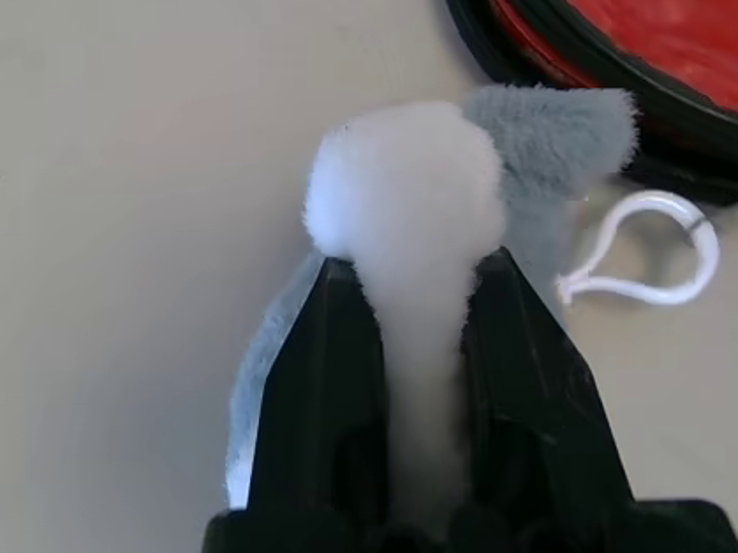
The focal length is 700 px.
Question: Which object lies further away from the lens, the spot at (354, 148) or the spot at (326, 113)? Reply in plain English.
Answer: Farther: the spot at (326, 113)

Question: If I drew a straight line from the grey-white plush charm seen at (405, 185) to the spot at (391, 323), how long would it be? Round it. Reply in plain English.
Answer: That's roughly 2cm.

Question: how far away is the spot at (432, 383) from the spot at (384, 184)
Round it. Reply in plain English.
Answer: It comes to 3cm.

